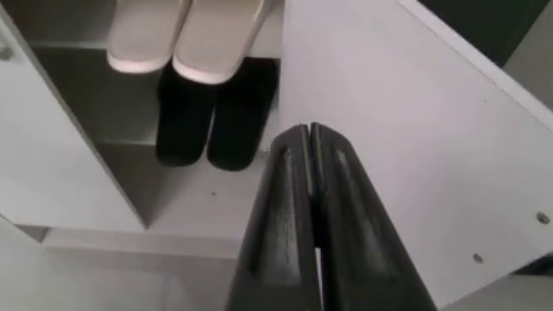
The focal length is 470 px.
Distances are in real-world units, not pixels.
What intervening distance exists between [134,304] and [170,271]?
10.5 centimetres

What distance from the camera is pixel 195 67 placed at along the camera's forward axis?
0.533 metres

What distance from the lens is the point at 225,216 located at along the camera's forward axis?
91.7cm

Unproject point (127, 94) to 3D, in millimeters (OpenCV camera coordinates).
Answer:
(-259, -105, 807)

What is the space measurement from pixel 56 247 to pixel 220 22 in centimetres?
79.1

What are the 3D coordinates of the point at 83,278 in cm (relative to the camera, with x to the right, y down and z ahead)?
(-44.0, 28.1, 104.9)

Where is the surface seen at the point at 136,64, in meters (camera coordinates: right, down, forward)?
(-0.160, -0.103, 0.531)

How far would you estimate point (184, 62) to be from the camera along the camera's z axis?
0.528 m

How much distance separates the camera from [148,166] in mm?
971

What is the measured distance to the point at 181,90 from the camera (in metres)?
0.767

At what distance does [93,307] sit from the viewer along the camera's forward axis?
102.6 centimetres

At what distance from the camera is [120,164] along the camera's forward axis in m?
0.958

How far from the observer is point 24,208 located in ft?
2.987

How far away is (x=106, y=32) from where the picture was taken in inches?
22.61
